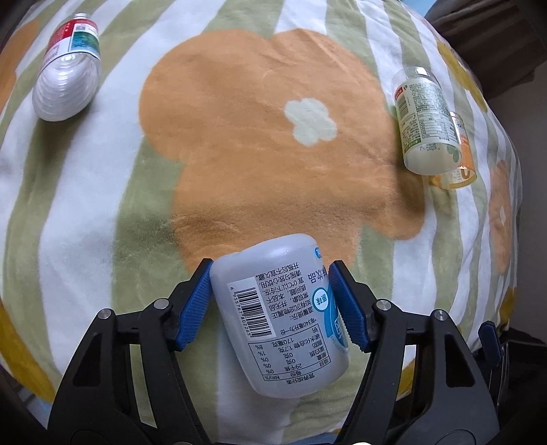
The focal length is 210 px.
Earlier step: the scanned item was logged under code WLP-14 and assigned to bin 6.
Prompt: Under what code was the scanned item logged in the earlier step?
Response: The scanned item was logged under code WLP-14.

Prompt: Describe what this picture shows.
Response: A black two-fingered gripper is around a white bottle with a printed label and barcode, with a few other bottles lying farther back on a patterned cloth.

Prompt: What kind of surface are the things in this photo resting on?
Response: A striped cloth with large flower shapes

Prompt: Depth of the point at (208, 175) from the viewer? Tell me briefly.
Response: Estimated at 13.6 centimetres.

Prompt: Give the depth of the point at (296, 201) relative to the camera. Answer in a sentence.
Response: The camera is 14.5 centimetres from the point at (296, 201).

